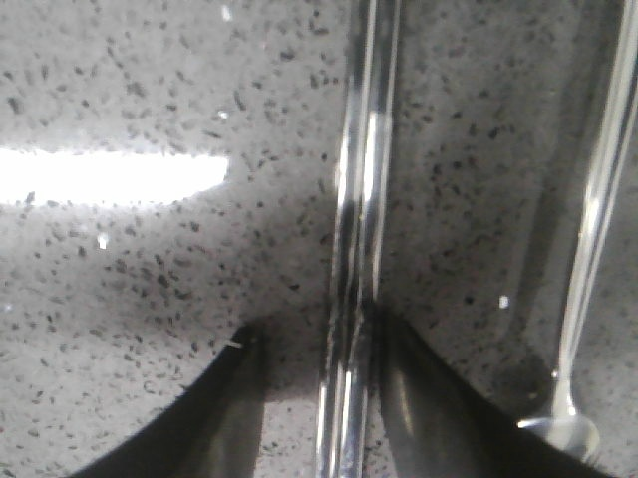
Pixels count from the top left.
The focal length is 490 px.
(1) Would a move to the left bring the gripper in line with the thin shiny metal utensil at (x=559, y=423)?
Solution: No
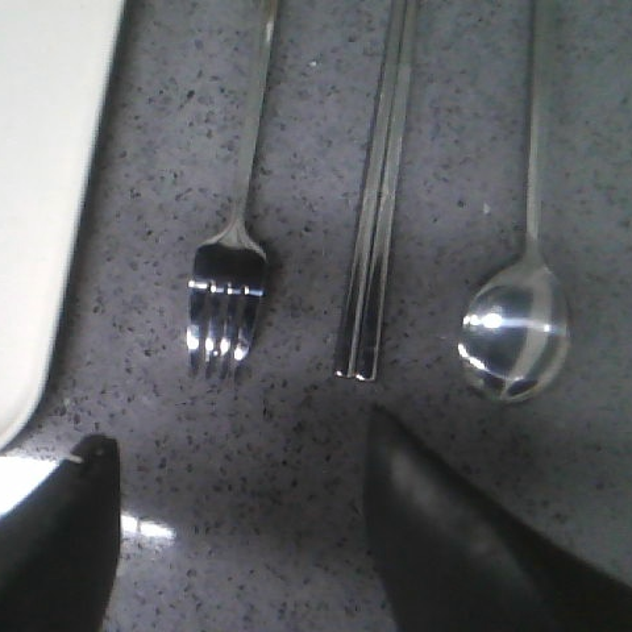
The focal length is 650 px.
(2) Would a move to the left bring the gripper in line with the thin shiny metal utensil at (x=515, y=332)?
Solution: No
